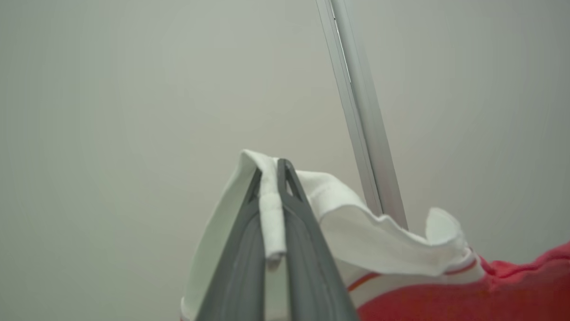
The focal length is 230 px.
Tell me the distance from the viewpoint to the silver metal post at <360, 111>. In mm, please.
approx. 429 millimetres
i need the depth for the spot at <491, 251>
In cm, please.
approx. 44.2 centimetres
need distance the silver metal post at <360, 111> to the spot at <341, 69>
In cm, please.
approx. 8.7 centimetres
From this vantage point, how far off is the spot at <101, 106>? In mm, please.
approx. 350 millimetres
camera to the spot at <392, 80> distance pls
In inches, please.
approx. 16.9 inches
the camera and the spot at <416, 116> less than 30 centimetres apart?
no
